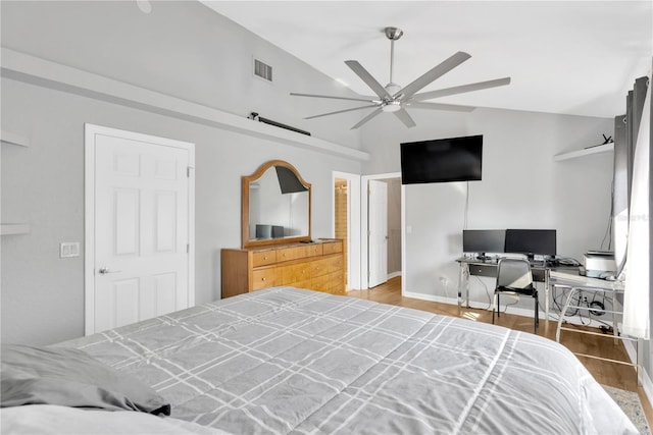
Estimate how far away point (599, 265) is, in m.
3.037
